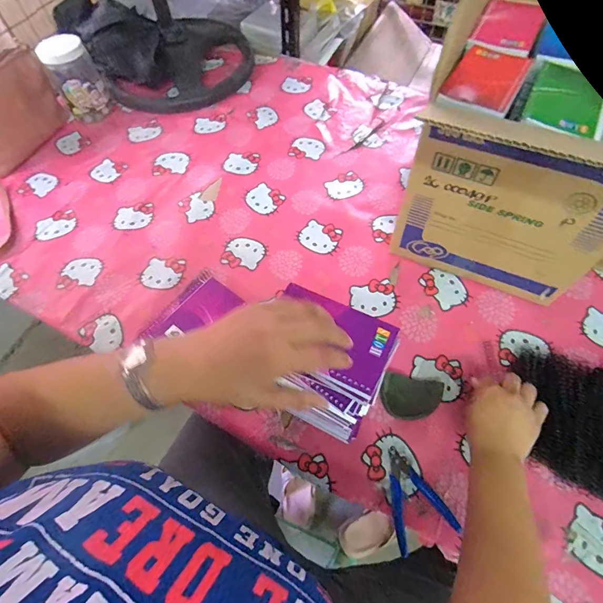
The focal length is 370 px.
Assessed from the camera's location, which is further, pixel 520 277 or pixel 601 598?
pixel 520 277

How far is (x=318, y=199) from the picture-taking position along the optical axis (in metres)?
0.761

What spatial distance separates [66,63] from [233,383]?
3.000 ft

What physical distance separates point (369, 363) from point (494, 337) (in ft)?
1.104

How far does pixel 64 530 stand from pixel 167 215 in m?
0.642

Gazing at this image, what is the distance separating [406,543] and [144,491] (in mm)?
350

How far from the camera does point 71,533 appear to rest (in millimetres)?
221

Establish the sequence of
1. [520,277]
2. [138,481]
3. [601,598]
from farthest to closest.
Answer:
[520,277] → [601,598] → [138,481]

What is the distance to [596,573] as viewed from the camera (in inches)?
17.56

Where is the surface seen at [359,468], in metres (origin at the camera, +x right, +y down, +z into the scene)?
(0.082, 0.236, 0.520)

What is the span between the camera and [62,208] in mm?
777

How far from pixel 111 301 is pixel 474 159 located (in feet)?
2.031

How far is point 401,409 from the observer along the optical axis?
54.8 centimetres

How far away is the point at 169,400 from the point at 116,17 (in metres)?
1.001

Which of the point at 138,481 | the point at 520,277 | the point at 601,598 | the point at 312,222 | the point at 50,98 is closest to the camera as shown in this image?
the point at 138,481

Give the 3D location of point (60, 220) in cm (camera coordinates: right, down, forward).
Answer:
(-49.8, -16.8, 76.1)

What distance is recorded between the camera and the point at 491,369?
576 millimetres

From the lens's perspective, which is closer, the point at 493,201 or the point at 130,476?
the point at 130,476

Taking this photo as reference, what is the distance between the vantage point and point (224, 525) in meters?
0.285

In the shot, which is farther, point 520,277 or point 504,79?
point 520,277

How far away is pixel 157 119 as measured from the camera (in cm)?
90.9

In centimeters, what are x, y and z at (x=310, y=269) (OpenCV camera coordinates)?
(1.7, -6.0, 68.4)

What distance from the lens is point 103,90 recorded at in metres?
0.883
